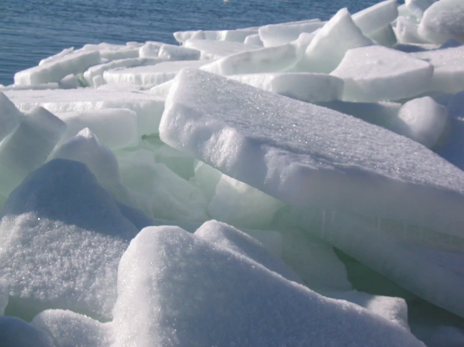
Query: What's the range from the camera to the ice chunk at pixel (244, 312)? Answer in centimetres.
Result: It's about 156.5 centimetres away.
